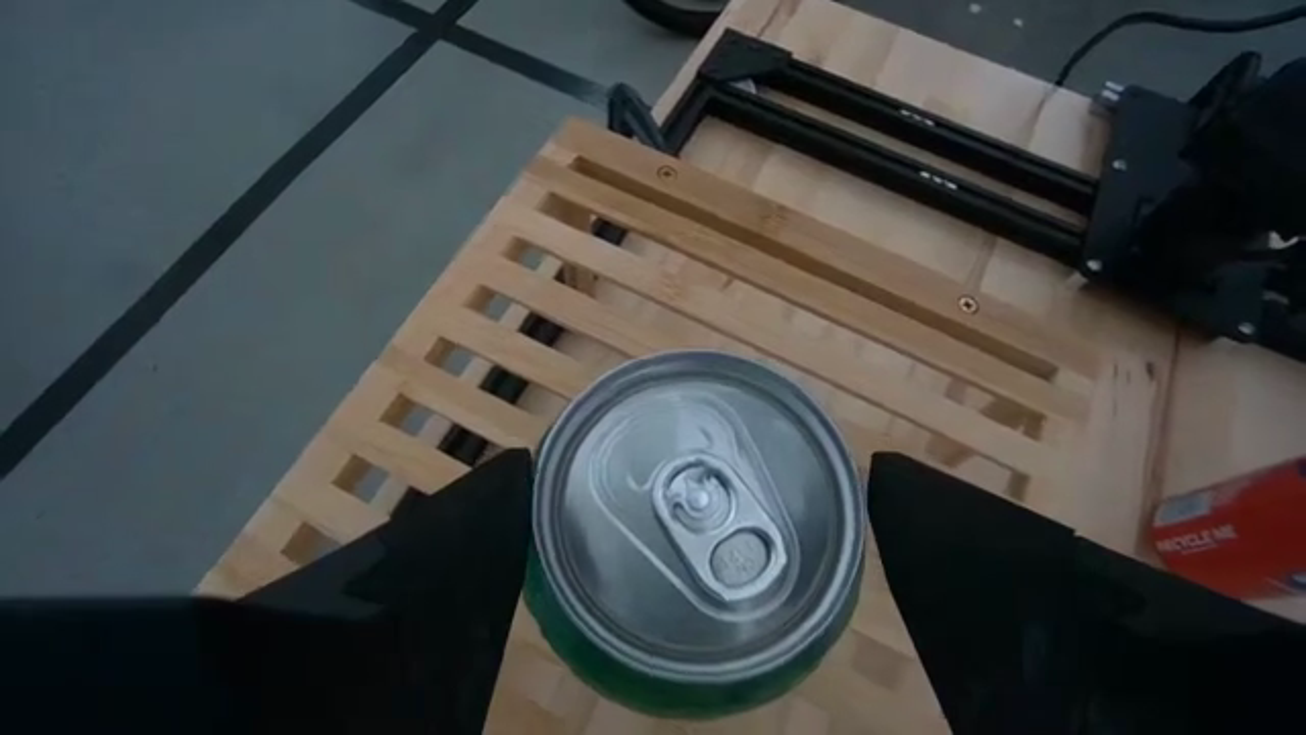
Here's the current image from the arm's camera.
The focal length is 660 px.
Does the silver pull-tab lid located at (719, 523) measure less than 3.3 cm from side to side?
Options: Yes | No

Yes

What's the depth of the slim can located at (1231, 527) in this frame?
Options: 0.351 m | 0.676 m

0.351 m

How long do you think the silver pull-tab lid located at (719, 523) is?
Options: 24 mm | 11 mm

24 mm

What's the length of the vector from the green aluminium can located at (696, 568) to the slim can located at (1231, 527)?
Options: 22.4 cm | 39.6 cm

39.6 cm

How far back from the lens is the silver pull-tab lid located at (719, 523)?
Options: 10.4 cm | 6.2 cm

10.4 cm

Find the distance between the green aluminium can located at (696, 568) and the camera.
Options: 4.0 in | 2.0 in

4.0 in

